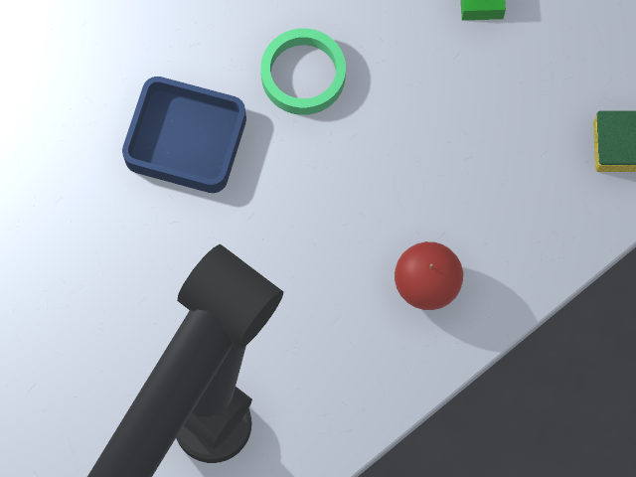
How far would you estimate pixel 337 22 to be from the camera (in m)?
2.057

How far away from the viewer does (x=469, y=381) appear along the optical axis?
6.359 ft

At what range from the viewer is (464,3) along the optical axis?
6.670 ft

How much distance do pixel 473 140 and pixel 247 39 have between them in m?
0.289

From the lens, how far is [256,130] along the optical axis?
2.019m

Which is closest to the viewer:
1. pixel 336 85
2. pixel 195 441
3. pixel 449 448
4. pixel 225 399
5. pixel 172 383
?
pixel 172 383

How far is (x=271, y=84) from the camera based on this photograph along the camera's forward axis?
6.592ft

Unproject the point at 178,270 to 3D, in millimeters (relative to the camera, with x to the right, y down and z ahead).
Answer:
(-157, 36, 1972)

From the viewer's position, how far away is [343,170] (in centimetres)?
200.6

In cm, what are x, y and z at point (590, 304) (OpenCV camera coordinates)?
(40.1, 9.7, 258.0)

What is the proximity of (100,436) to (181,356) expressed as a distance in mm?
405

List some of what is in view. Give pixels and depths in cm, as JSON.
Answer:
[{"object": "tray", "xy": [184, 134], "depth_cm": 201.5}]

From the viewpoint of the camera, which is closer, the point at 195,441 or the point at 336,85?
the point at 195,441

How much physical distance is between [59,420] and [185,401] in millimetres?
411

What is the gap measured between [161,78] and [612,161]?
520 millimetres

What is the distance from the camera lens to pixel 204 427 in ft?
5.819

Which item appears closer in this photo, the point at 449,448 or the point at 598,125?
the point at 598,125

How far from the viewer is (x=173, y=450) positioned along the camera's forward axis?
1.915 meters
